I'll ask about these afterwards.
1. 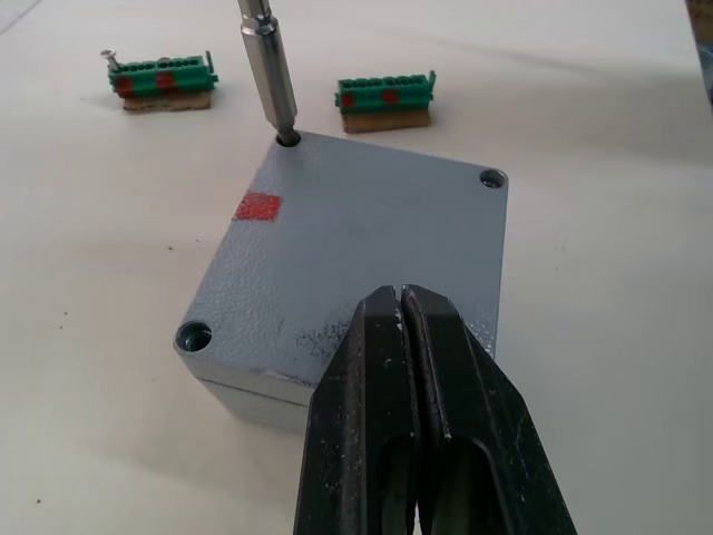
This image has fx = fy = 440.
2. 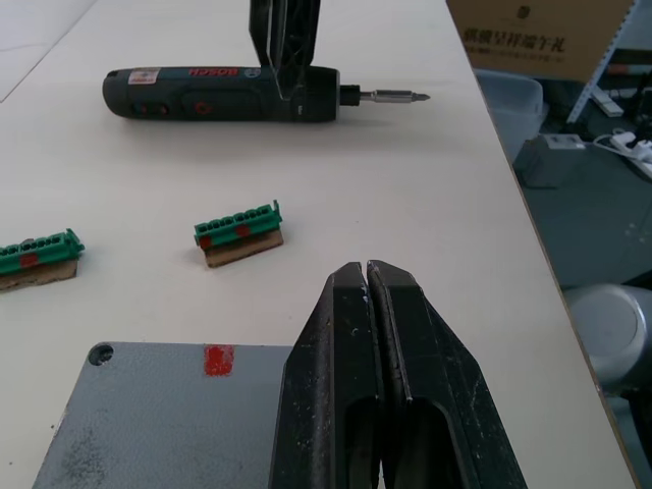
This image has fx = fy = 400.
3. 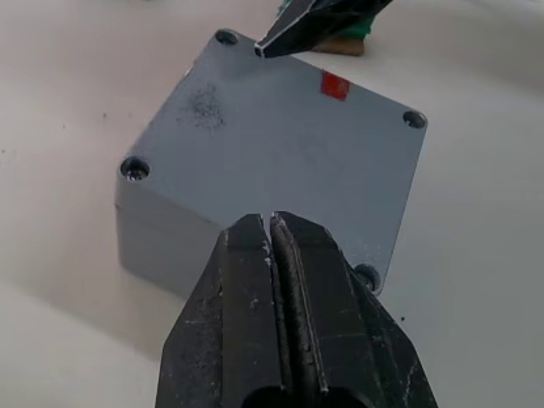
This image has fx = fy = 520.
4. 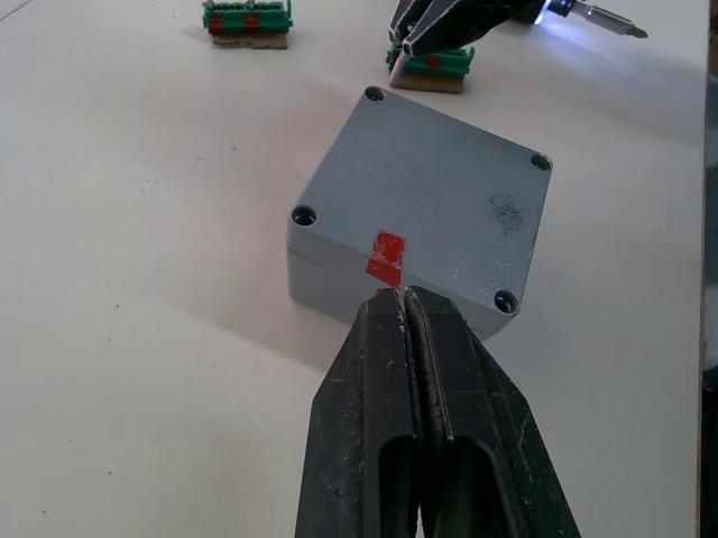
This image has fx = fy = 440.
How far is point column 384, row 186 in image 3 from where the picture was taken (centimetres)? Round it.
Maybe 15 cm.
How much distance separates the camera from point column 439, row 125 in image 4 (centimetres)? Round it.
That's 17 cm.
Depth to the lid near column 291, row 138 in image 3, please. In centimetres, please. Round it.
Estimated at 15 cm.
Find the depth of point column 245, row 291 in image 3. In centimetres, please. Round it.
Looks like 7 cm.
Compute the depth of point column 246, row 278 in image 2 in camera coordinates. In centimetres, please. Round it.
About 21 cm.
